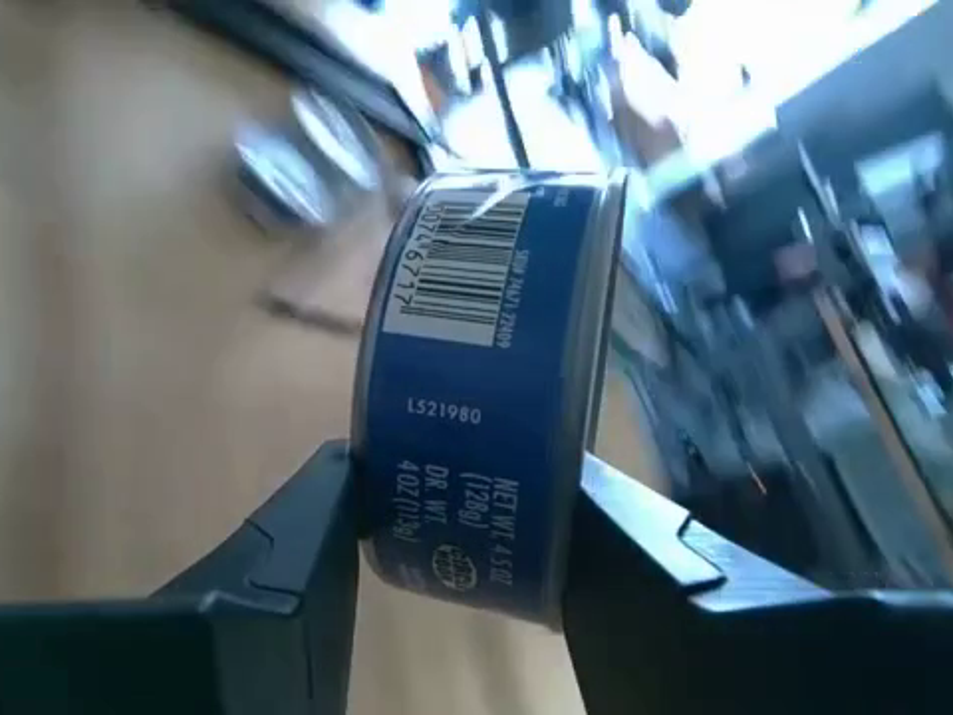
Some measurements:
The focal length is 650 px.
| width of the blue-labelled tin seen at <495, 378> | 3.3 cm |
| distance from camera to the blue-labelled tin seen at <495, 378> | 8.4 cm |
